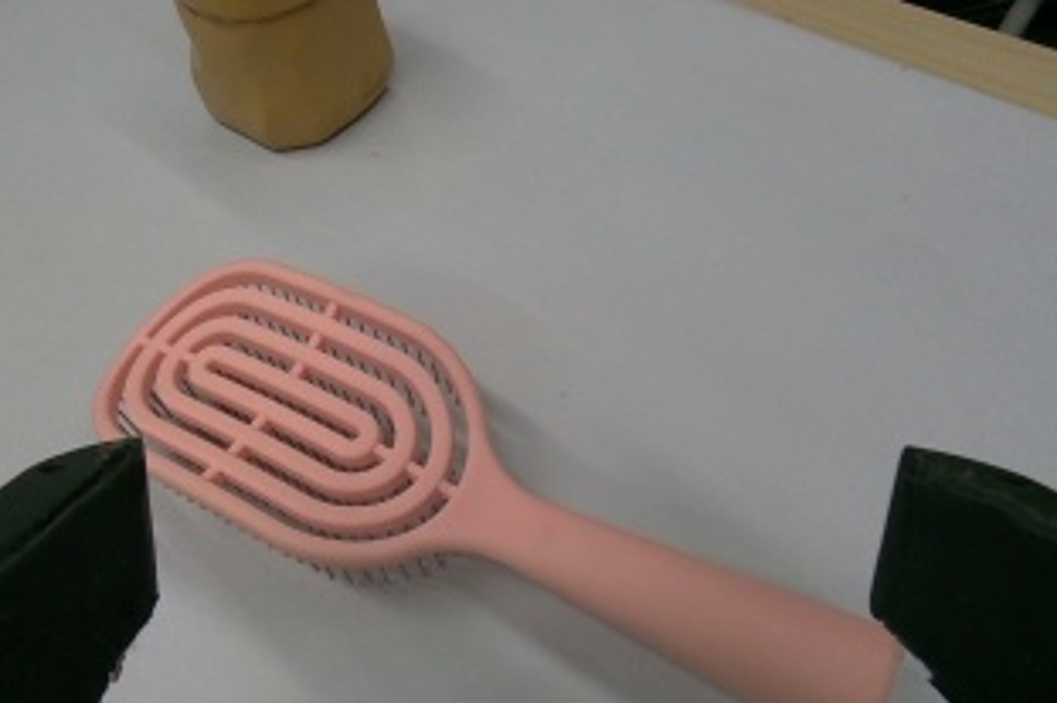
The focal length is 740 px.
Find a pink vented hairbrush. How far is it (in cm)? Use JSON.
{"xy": [297, 399], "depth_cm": 20.0}
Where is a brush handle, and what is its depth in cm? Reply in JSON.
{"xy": [796, 653], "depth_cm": 15.8}
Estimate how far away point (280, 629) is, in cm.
20.0
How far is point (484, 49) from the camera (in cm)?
35.1
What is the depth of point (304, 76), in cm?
28.7
